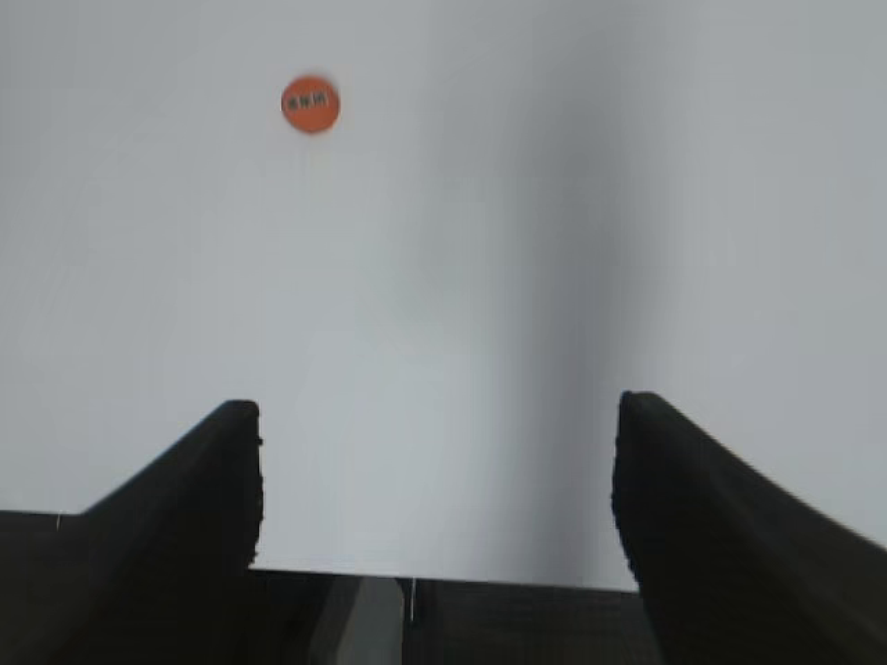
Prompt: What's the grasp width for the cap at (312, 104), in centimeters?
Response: 3.2 centimeters

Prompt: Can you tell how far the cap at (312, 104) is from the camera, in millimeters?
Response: 385 millimeters

